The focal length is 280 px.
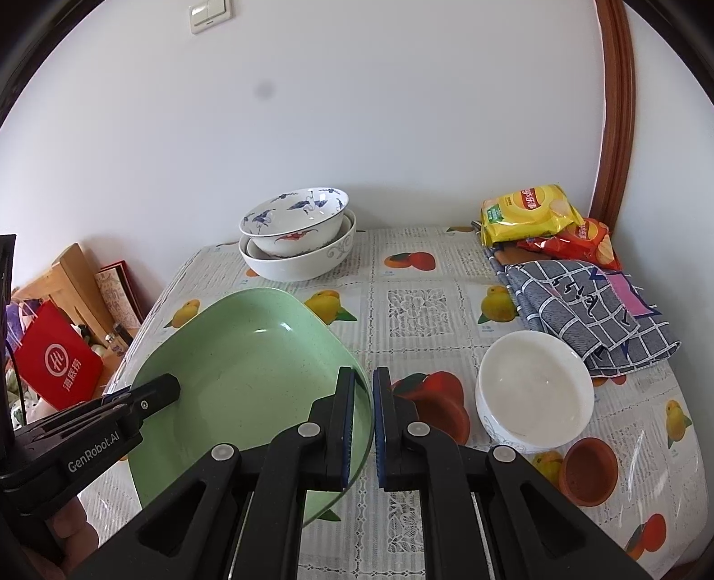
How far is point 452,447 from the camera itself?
66 mm

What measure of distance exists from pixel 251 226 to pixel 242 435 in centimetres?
37.6

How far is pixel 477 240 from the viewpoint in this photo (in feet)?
1.584

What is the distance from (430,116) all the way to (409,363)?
421 mm

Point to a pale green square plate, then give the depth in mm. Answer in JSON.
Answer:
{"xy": [241, 358], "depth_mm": 161}

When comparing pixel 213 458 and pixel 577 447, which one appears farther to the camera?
pixel 577 447

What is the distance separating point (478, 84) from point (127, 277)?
3.249 ft

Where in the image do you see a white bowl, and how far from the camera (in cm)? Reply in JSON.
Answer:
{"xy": [534, 390], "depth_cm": 23.5}

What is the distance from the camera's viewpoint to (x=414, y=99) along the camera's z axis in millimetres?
402

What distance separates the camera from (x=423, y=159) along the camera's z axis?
0.470 metres

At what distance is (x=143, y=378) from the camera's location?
13.7 centimetres

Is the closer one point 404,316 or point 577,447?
point 577,447

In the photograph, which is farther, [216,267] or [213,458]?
[216,267]

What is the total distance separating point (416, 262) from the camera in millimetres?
445

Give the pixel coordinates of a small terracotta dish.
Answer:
(588, 471)

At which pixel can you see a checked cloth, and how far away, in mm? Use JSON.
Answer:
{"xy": [592, 309], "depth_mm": 280}

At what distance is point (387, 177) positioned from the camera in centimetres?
49.4

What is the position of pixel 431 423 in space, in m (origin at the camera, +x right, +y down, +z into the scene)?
(0.069, 0.123, 0.229)

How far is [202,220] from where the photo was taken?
549 millimetres

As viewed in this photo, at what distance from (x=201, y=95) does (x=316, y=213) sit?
1.172 ft

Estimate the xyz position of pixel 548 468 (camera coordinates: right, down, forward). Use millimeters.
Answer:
(184, 169, 178)
